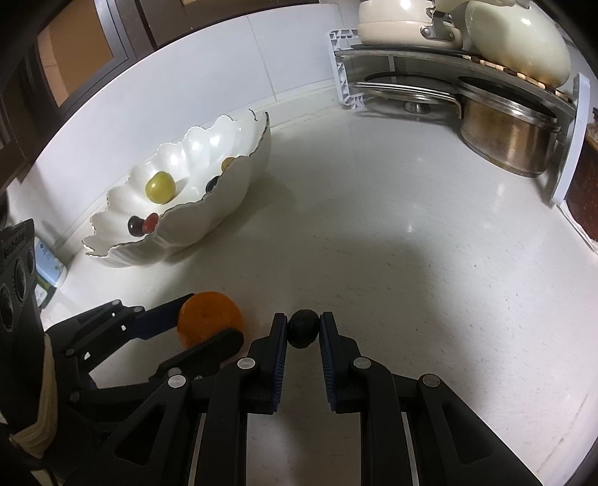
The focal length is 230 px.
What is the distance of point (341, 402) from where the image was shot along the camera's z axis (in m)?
0.066

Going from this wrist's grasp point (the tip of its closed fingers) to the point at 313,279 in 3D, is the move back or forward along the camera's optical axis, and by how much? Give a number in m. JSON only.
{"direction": "forward", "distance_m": 0.039}

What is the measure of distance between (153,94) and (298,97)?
0.913ft

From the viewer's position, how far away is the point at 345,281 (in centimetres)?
16.0

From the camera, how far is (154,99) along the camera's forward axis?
0.896 ft

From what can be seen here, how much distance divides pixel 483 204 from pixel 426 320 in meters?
0.140

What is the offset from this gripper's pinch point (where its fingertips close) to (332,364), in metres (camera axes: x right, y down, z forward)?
(0.010, 0.004, -0.049)

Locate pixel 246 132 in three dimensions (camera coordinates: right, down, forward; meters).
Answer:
(-0.078, -0.173, 0.280)

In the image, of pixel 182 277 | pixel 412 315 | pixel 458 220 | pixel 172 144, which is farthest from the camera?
pixel 172 144

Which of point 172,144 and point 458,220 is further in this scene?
point 172,144

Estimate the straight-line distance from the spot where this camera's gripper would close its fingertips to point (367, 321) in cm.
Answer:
4.2

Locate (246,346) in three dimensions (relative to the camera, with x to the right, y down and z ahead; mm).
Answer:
(-38, 61, 147)

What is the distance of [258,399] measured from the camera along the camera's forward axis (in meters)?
0.065

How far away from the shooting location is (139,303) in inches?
7.79

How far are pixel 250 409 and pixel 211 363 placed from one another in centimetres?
5.3

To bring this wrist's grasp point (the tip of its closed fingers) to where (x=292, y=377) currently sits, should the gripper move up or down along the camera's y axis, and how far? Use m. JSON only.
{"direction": "down", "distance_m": 0.037}

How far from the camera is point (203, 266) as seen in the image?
0.204 m

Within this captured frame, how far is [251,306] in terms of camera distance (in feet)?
0.544

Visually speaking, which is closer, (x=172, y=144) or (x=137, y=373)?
(x=137, y=373)

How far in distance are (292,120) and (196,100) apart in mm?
192

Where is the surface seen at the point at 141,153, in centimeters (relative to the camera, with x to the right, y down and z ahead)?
(-30.8, -19.9, 33.0)

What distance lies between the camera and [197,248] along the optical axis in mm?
224

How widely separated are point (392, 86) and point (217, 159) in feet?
0.941

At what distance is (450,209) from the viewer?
0.176 meters

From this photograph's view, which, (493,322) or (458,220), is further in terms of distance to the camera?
(458,220)

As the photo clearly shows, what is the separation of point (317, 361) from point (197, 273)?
5.45 inches

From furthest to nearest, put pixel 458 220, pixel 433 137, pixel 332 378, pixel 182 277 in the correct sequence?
pixel 433 137
pixel 182 277
pixel 458 220
pixel 332 378
